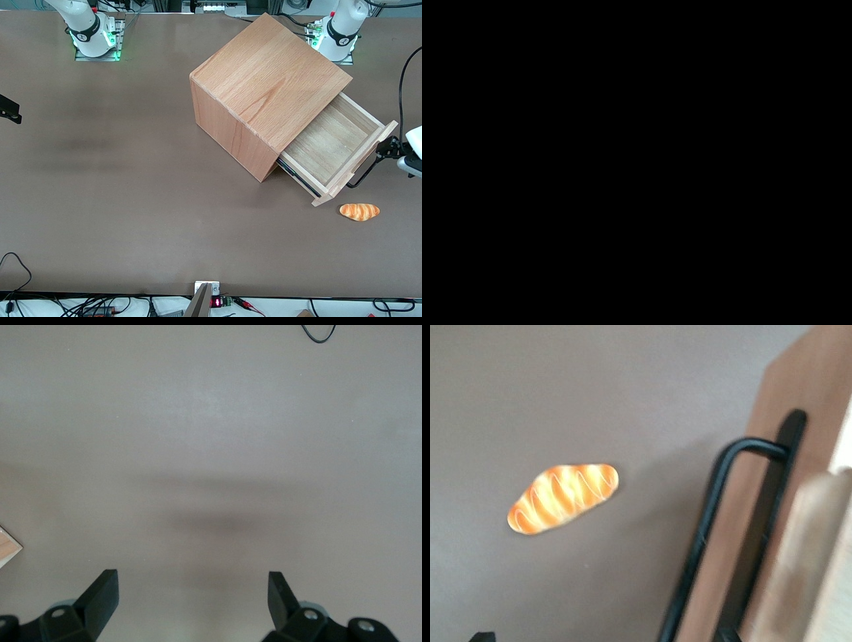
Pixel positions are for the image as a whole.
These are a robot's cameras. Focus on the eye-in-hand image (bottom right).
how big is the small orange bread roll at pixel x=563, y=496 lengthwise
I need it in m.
approximately 0.132 meters
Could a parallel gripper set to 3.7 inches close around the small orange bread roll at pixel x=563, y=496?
yes
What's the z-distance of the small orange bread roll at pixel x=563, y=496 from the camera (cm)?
approximately 41.3 centimeters
